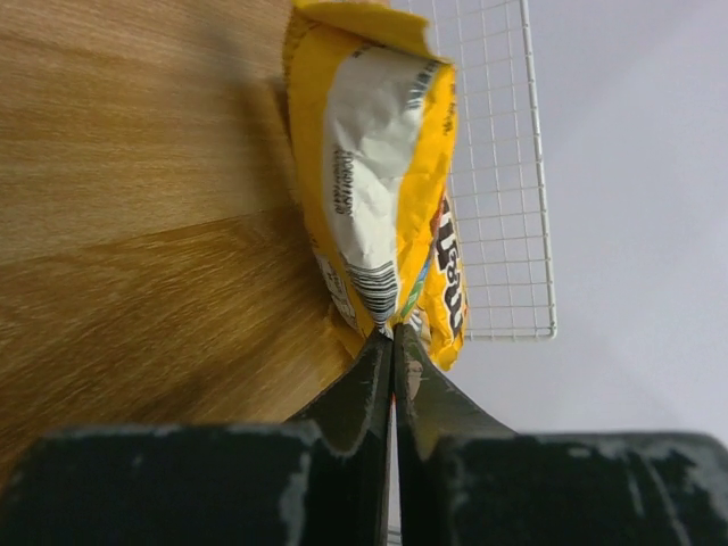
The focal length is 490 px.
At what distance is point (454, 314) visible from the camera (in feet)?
0.82

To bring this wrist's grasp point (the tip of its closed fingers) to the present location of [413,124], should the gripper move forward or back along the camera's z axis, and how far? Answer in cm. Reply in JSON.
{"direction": "back", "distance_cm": 3.3}

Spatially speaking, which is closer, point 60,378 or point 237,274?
point 60,378

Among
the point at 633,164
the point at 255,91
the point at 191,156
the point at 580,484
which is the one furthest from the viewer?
the point at 633,164

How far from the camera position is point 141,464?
0.03 meters

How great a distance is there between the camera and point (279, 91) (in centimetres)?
16.8

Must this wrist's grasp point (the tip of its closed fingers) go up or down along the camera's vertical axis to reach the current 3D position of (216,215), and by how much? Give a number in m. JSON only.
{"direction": "up", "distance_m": 0.035}

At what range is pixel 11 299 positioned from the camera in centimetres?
9.4

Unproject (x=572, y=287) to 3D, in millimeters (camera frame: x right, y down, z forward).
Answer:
(272, 19, 623)

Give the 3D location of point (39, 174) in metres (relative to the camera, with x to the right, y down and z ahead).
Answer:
(-0.062, -0.019, 0.099)

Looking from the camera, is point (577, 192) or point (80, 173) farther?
point (577, 192)

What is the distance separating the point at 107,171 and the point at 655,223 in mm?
588

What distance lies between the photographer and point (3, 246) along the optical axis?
93 mm

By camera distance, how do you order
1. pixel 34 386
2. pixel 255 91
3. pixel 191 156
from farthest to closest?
pixel 255 91
pixel 191 156
pixel 34 386

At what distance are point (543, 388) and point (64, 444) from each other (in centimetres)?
77.0

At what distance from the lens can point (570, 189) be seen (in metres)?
0.56

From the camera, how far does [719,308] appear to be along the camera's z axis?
22.19 inches

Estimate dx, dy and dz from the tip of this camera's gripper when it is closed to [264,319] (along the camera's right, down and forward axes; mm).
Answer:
(-40, -5, 7)

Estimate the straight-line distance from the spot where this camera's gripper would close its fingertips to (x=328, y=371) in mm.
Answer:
46

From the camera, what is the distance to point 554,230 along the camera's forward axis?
0.59m

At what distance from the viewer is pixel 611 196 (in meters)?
0.55

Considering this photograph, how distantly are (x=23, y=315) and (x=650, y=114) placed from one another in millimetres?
574

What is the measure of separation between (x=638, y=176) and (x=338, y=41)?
0.52 m

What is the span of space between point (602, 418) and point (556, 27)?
1.792ft

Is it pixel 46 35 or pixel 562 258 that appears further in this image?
pixel 562 258

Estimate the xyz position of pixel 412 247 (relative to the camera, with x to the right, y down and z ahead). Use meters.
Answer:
(0.014, -0.007, 0.136)
